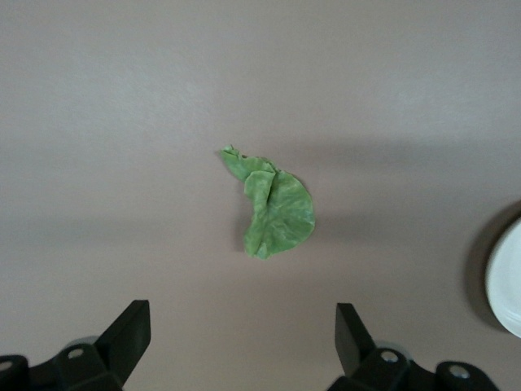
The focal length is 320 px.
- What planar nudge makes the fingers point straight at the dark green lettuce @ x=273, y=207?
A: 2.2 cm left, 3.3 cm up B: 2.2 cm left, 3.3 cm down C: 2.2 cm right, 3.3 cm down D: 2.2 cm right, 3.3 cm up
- D
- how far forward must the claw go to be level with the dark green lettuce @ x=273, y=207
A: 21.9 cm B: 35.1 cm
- A
